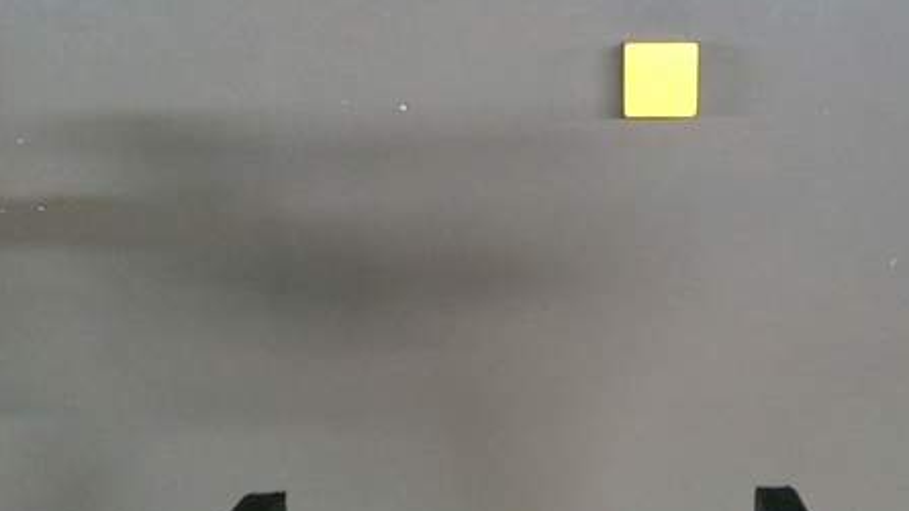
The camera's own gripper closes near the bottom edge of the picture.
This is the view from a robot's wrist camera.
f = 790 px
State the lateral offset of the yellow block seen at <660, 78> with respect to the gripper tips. 7.3cm to the right, roughly.
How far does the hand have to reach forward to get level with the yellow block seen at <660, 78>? 39.3cm forward.
